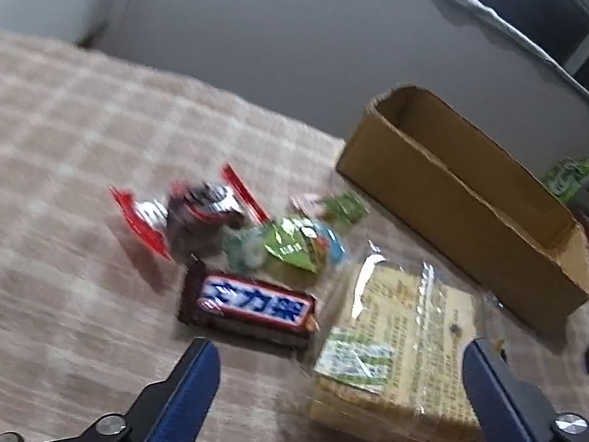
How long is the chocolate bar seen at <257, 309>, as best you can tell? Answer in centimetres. 6.8 cm.
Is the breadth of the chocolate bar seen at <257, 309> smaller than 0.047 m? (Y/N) Y.
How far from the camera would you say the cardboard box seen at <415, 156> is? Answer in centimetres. 29.9 cm.
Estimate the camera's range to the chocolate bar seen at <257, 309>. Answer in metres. 0.189 m.
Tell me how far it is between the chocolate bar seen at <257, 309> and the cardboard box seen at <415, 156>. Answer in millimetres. 176 mm.
